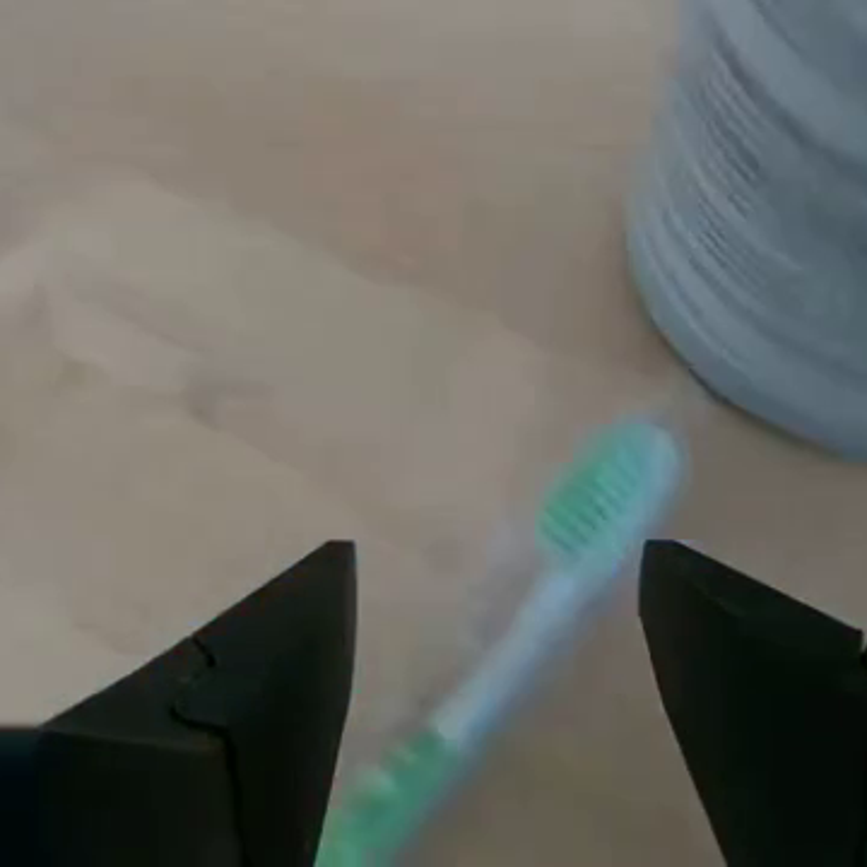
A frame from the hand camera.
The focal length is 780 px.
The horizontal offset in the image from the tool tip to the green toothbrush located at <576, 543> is 0.7 inches right.
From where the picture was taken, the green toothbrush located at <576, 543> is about 5.9 inches away.
